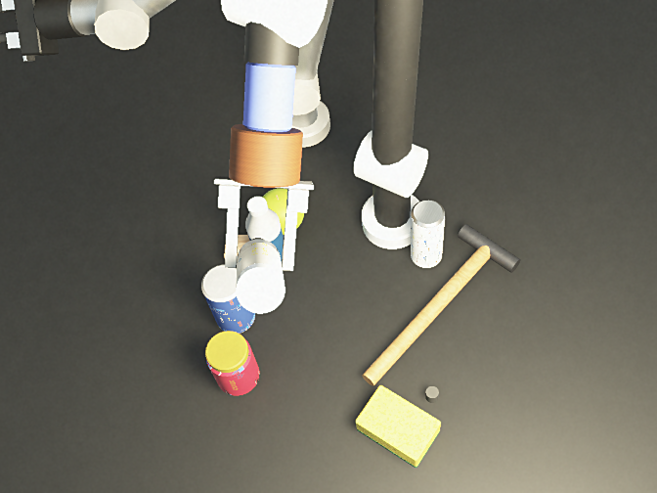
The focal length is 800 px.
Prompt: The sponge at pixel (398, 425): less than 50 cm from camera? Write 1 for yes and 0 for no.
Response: 0

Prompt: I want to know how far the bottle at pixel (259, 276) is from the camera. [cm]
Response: 88.5

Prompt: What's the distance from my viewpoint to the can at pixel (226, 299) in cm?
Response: 121.5

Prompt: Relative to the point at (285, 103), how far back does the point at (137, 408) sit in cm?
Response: 36.4

